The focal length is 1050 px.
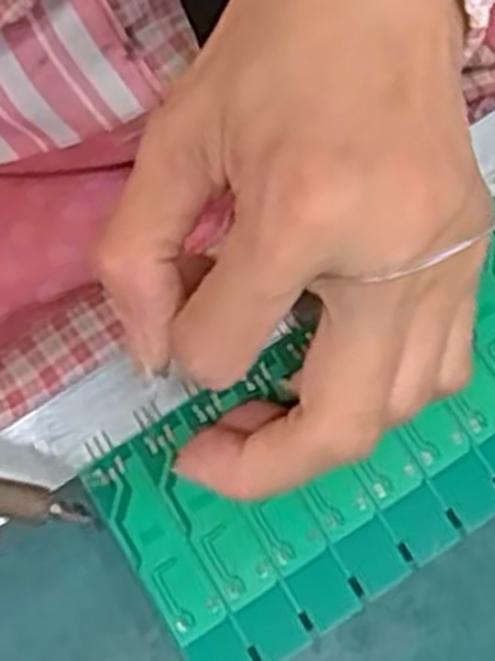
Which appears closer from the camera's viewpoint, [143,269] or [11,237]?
[143,269]

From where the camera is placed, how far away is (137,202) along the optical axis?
232 millimetres

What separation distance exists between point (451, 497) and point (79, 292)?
20.4 cm

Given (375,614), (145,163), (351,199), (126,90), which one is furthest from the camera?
(126,90)

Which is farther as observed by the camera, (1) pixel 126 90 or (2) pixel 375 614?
(1) pixel 126 90

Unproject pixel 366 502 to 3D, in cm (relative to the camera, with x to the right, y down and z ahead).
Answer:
(2.9, 4.1, 26.0)

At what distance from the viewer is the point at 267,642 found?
0.254 m

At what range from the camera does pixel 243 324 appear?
8.65 inches

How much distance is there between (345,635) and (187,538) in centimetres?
4.5

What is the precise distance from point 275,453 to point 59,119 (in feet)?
0.643

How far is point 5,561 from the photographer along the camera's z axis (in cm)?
26.4

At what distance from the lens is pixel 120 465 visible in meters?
0.264

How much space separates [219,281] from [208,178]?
0.090ft

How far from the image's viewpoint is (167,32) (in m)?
0.385

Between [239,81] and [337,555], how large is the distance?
0.375 feet

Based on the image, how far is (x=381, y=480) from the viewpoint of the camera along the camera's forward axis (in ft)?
0.854

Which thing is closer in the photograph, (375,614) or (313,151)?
(313,151)

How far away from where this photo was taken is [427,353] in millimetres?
232

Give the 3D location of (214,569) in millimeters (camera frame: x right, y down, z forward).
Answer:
(-8, 56, 258)

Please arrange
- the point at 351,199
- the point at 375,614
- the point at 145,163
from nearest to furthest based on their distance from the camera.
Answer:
the point at 351,199 < the point at 145,163 < the point at 375,614

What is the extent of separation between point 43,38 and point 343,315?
19.5 cm

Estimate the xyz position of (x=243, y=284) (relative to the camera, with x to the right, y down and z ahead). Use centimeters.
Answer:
(-0.1, -1.0, 21.7)

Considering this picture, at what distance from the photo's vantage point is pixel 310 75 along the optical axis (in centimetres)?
21.7
